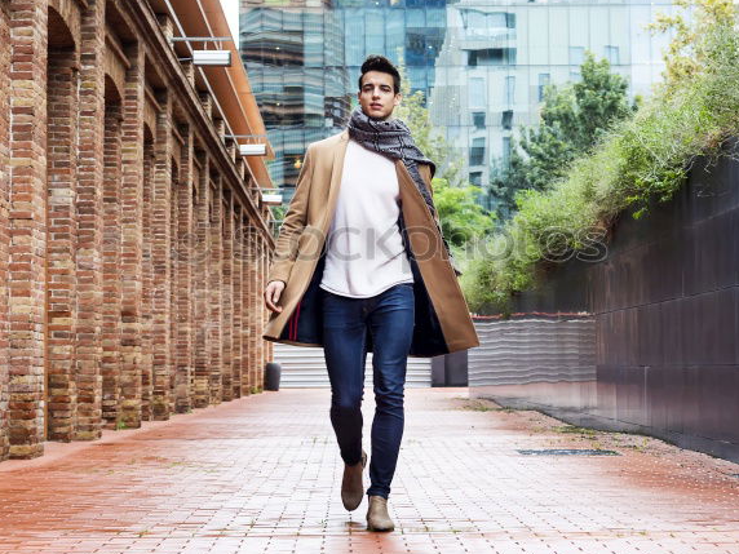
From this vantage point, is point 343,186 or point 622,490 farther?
point 622,490

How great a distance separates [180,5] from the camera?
22.2 metres

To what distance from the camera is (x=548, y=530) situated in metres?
6.32

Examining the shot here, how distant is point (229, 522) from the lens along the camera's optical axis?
21.8ft

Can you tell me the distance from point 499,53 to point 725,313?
172ft

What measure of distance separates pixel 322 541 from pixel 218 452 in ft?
20.7

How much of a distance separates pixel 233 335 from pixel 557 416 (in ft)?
47.4

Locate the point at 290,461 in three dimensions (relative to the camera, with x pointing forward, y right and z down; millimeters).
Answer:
(10757, -583, 1357)

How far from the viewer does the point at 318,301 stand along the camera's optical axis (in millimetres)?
6237

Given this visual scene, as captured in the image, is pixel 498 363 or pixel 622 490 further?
pixel 498 363

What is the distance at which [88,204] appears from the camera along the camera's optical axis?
1424 centimetres

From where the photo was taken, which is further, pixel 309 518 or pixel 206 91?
pixel 206 91

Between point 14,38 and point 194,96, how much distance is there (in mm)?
11124

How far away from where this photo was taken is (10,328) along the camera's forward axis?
11374 millimetres

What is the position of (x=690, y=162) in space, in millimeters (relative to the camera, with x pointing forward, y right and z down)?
(11469, 2534, -907)

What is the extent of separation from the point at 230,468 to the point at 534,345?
12682 mm

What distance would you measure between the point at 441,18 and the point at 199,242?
125 feet

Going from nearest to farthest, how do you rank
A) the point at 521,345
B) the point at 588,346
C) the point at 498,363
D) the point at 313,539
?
the point at 313,539 < the point at 588,346 < the point at 521,345 < the point at 498,363

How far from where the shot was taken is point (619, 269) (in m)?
14.8

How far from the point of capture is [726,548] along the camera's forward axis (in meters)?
5.58

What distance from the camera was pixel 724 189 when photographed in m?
10.5

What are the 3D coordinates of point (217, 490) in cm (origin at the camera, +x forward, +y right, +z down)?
(837, -87, 122)

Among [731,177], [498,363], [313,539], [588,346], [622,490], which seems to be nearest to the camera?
[313,539]
